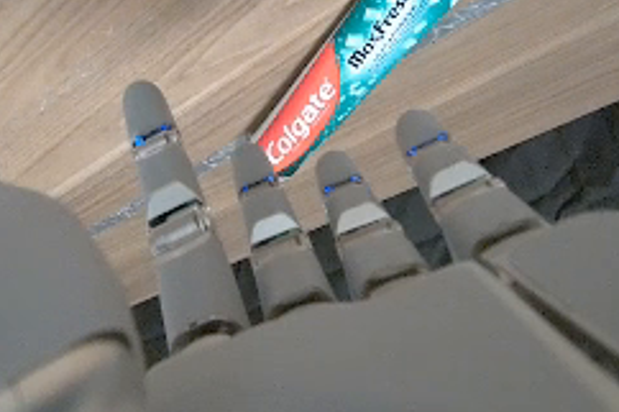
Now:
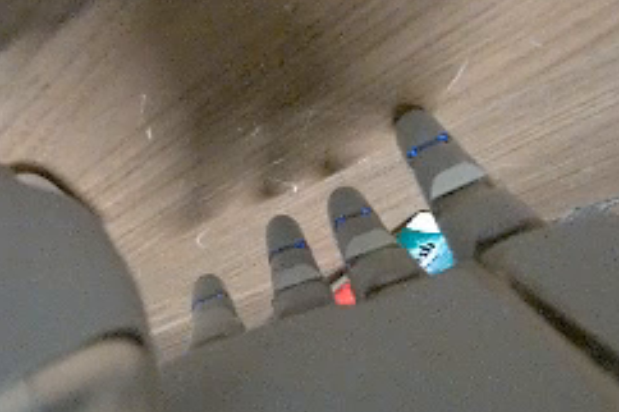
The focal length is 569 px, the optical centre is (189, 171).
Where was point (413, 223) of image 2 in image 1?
out of view
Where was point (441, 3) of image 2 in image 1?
out of view
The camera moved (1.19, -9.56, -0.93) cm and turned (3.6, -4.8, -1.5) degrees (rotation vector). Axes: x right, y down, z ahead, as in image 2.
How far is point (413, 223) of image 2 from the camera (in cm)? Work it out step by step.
Match in image 1: out of view, so can't triangulate
Depth by eye ≈ 27.2 cm
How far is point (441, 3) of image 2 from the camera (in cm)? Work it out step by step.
Match in image 1: out of view, so can't triangulate
Depth by eye ≈ 14.7 cm
